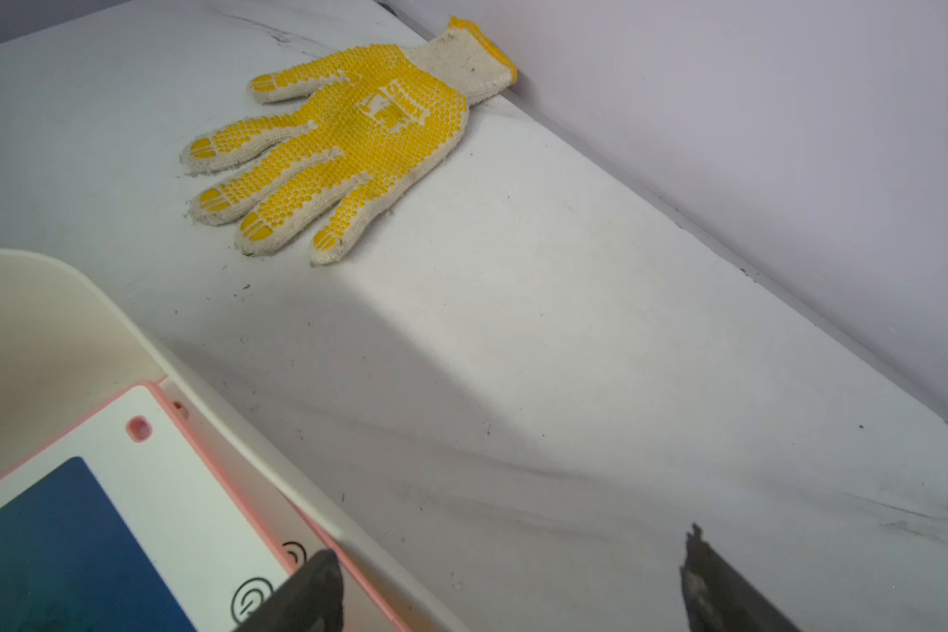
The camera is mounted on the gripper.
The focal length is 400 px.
jaw alignment to the yellow-dotted glove: left: 89mm; up: 94mm
gripper advance to level with the yellow-dotted glove: 237mm
